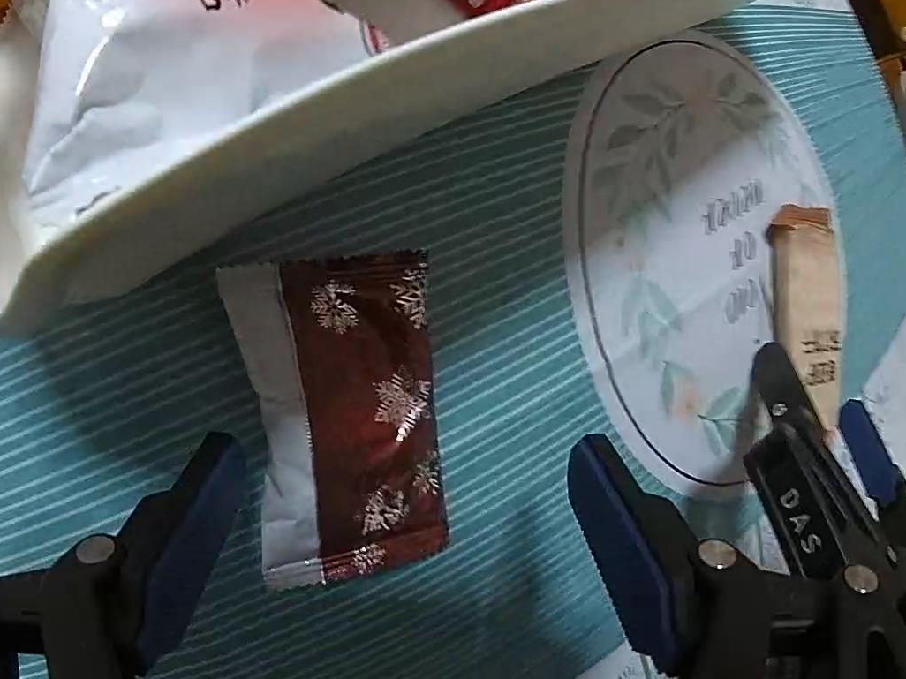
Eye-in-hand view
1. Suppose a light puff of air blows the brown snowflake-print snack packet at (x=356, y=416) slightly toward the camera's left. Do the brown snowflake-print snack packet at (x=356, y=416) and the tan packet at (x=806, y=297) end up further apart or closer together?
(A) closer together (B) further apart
B
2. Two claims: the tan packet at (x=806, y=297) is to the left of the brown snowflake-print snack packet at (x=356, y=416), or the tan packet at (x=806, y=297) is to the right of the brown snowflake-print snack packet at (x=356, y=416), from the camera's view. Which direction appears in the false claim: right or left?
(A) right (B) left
B
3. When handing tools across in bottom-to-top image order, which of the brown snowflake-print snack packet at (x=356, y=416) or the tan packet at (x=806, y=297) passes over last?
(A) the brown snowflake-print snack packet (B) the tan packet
B
